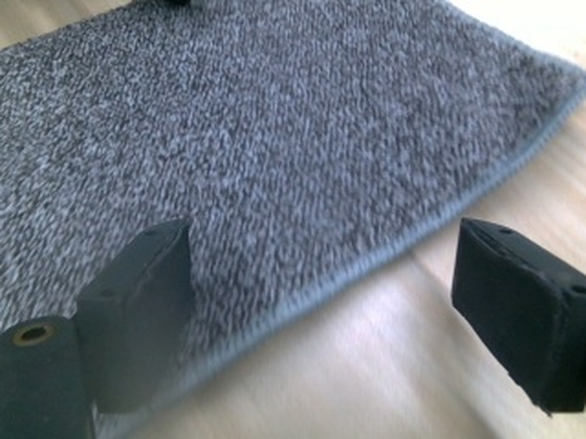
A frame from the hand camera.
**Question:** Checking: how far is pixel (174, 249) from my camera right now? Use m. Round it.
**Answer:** 0.08

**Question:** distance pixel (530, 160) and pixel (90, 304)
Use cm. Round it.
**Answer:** 14

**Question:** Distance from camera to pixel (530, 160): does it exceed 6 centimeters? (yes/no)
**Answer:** Yes.

